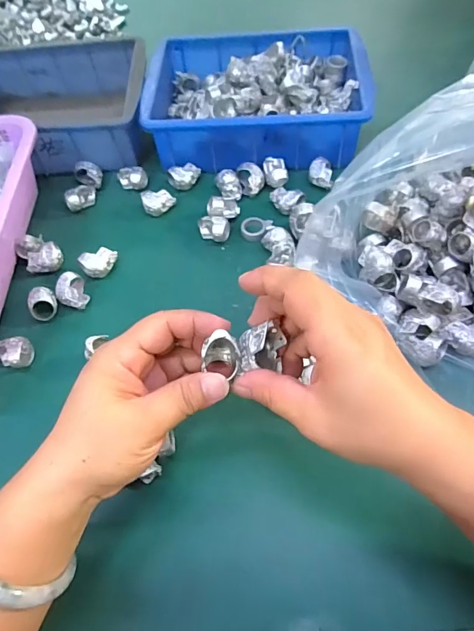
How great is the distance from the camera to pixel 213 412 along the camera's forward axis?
343 millimetres

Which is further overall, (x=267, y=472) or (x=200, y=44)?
(x=200, y=44)

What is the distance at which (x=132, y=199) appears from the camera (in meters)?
0.482

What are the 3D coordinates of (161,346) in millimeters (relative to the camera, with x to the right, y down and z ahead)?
(-43, 18, 244)

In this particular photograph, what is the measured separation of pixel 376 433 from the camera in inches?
7.88

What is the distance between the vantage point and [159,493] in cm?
31.9

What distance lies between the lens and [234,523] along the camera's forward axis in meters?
0.312

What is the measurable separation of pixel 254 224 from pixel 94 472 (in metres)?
0.299

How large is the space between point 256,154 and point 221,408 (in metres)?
0.284

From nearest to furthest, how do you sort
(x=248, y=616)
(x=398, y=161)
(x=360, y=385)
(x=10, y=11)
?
(x=360, y=385) < (x=248, y=616) < (x=398, y=161) < (x=10, y=11)

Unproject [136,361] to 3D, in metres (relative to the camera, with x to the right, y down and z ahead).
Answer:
(-0.056, 0.026, 0.236)

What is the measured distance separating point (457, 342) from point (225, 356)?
0.204 metres

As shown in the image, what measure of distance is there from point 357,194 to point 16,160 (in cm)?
32.5

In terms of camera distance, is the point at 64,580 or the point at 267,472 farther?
the point at 267,472

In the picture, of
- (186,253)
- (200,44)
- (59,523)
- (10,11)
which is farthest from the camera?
(10,11)

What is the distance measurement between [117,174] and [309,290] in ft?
1.210

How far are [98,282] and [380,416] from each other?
1.036 feet

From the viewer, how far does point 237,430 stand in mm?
337

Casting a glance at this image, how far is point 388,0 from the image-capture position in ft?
2.520

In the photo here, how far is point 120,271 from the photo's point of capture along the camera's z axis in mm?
437

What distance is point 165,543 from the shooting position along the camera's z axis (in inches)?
11.96

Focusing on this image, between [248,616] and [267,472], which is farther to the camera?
[267,472]

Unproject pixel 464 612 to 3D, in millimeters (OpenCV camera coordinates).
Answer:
(140, 183, 262)
